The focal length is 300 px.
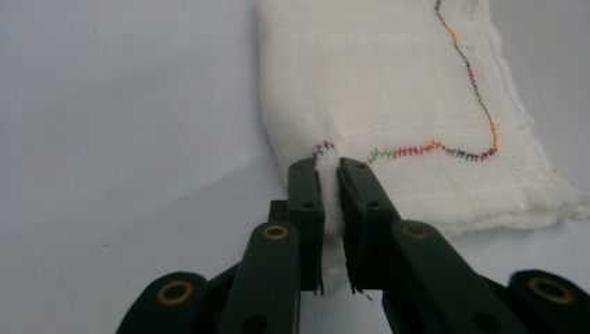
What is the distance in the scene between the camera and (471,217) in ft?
0.353

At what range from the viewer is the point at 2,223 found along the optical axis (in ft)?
0.312

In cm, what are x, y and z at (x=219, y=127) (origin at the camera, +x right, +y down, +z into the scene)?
(-3.2, -1.7, 12.5)

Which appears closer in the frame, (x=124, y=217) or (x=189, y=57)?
(x=124, y=217)

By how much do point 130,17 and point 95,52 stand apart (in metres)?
0.025

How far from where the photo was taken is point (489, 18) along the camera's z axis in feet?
0.595

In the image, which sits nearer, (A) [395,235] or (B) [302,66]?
(A) [395,235]

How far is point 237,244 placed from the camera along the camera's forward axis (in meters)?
0.108

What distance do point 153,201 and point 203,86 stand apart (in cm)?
5.4

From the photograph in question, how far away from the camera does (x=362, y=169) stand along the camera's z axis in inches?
3.60

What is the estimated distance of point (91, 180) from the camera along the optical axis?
0.348 feet

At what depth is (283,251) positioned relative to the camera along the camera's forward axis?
63 mm

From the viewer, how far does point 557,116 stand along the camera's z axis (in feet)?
0.574

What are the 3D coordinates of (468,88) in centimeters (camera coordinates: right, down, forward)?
(8.5, -3.9, 14.8)

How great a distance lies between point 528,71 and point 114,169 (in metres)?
0.233

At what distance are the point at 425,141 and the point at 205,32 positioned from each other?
0.369 ft

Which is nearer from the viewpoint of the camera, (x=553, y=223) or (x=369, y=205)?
(x=369, y=205)

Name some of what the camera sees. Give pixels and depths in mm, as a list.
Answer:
- coloured stitching [494,135]: 136 mm
